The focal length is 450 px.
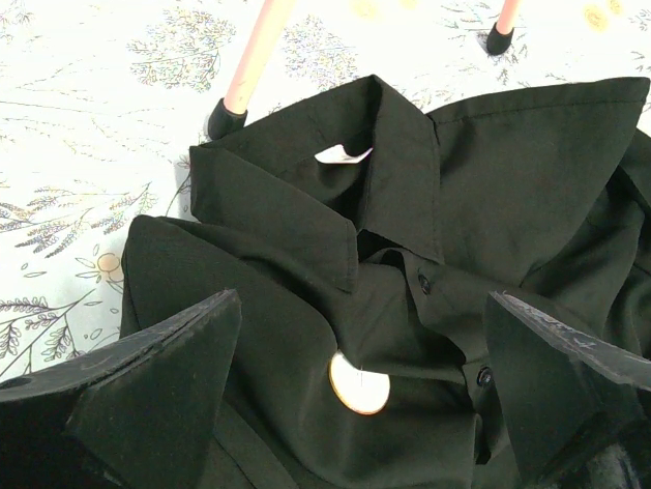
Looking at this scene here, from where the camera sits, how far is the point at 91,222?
25.2 centimetres

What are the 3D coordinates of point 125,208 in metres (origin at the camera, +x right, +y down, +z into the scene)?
(-0.111, -0.020, 0.259)

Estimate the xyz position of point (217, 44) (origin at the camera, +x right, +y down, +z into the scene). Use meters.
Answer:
(-0.069, -0.130, 0.297)

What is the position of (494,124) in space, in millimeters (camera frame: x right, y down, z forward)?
(122, -86, 311)

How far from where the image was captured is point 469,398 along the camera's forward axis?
0.26m

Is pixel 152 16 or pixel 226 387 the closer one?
pixel 226 387

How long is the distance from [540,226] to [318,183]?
6.45 inches

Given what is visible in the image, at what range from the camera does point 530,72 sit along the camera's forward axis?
0.38 meters

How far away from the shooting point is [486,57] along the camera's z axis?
36.8cm

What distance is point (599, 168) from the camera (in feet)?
0.99

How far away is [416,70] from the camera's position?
1.120ft

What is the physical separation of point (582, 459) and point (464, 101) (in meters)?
0.29

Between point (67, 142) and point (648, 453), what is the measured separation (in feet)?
0.94

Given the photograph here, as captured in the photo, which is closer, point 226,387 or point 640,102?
point 226,387

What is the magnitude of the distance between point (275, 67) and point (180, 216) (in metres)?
0.12

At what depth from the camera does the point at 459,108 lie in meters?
0.32

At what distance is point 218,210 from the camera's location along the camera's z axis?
228 mm

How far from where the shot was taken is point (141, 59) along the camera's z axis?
0.28 m

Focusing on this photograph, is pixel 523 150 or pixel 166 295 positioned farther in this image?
pixel 523 150

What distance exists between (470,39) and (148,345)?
1.206 ft

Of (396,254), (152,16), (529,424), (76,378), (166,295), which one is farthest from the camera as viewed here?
(152,16)

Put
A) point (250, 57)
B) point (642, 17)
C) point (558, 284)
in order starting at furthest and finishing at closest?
point (642, 17), point (558, 284), point (250, 57)

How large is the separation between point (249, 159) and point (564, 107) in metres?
0.23
